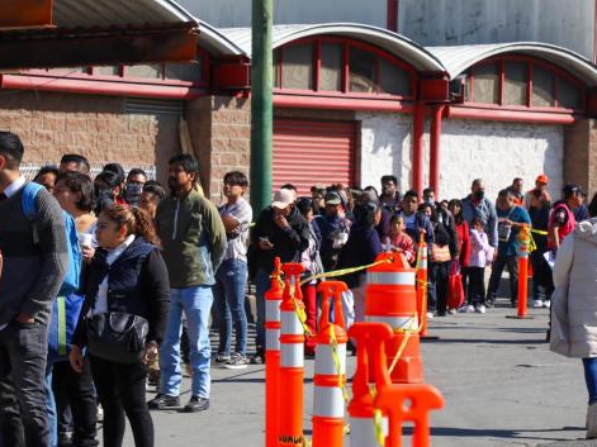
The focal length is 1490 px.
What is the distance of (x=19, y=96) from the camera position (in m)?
21.6

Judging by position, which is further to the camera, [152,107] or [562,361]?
[152,107]

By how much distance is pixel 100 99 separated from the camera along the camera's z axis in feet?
75.1

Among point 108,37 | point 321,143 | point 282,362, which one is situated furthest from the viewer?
point 321,143

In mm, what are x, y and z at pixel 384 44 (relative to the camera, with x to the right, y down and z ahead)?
(1581, -3278, 27456)

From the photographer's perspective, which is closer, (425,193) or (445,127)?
(425,193)

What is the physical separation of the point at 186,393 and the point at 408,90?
1635 centimetres

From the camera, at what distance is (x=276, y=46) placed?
25.4 metres

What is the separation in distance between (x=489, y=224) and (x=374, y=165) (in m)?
5.90

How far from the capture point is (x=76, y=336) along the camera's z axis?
8877 millimetres

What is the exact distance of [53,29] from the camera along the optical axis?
741 inches

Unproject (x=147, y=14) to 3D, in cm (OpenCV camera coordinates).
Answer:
(-186, -258, 1848)

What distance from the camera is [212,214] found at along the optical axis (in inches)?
473

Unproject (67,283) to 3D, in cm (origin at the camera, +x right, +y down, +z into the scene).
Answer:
(-145, 37, 936)

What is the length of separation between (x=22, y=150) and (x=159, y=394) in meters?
4.07

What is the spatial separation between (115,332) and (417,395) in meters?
4.77

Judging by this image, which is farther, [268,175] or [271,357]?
[268,175]

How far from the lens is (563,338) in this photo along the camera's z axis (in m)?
10.8

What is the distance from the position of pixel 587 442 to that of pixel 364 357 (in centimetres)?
563

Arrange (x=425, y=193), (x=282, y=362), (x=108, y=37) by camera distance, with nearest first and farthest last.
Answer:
(x=282, y=362) → (x=108, y=37) → (x=425, y=193)

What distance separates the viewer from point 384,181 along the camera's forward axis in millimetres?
21046

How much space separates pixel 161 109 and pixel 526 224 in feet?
20.1

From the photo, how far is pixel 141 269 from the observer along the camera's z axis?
876 cm
